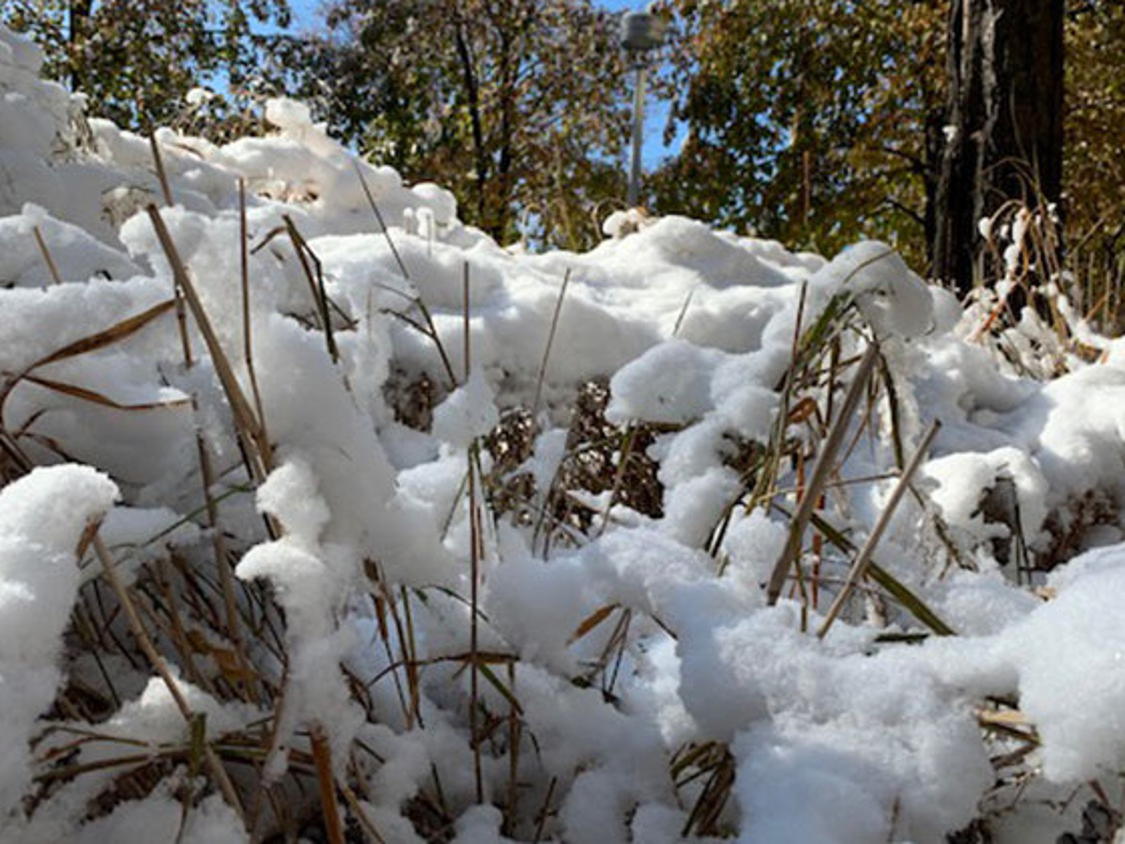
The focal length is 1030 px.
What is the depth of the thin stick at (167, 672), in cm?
60.8
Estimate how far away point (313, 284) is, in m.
0.809
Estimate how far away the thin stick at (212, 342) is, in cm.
63.6
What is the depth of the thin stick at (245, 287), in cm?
66.1
